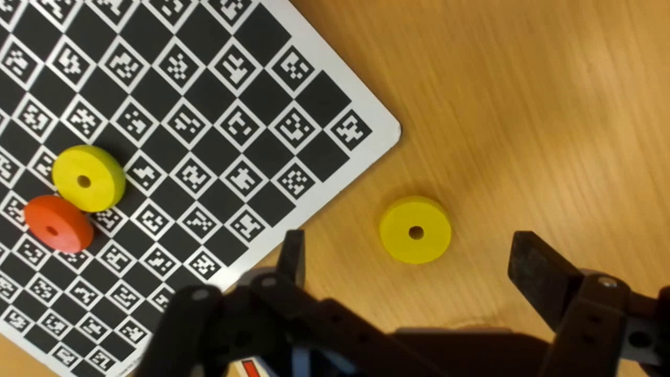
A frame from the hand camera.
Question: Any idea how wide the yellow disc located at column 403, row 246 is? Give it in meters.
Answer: 0.037 meters

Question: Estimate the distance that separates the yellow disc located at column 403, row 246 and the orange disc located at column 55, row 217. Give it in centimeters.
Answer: 18.5 centimeters

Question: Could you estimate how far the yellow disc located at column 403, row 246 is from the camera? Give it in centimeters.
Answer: 20.0 centimeters

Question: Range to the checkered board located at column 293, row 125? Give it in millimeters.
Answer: 189 millimeters

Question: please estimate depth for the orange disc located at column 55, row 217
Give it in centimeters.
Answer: 20.4 centimeters

